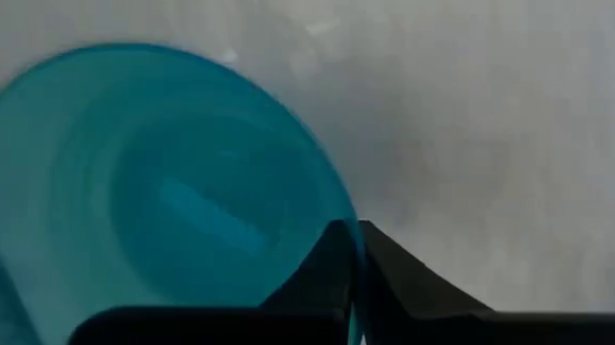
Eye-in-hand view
Of the two, the surface at [39, 41] and the surface at [376, 10], the one nearest the camera is the surface at [376, 10].
Measured point to point, the surface at [11, 202] and the surface at [376, 10] are 17 cm apart.
As far as I can tell, the surface at [217, 197] is 13 cm from the camera.
Between the surface at [585, 0] and the surface at [11, 202], the greater distance from the camera belongs to the surface at [11, 202].
